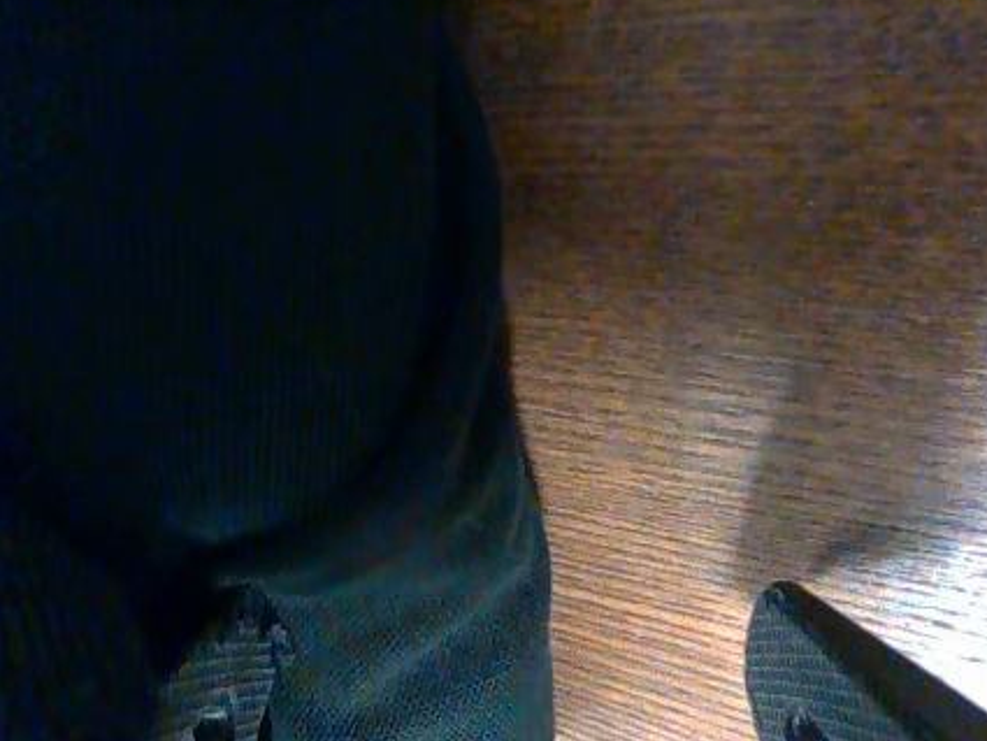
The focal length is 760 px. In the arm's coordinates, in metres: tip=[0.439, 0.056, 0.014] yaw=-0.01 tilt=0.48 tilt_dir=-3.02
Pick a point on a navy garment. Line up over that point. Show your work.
Navy garment: pixel (140, 363)
Spot straight below the gripper: (574, 516)
Offset right in the picture ≈ -0.026 m
Offset up in the picture ≈ 0.041 m
Picture right, in the arm's axes = (cos(yaw), sin(yaw)) = (cos(-0.01), sin(-0.01)) = (1.000, -0.010)
Picture up, in the arm's axes = (-sin(yaw), cos(yaw)) = (0.010, 1.000)
Move = offset right × picture right + offset up × picture up = -0.026 × (1.000, -0.010) + 0.041 × (0.010, 1.000) = (-0.026, 0.041) m
Target = tip + move = (0.439, 0.056) + (-0.026, 0.041) = (0.413, 0.097) m
Length of the move = √((-0.026)² + 0.041²) = 0.049 m
Already lined up (within 0.02 m)? 0.049 ≥ 0.02, so no
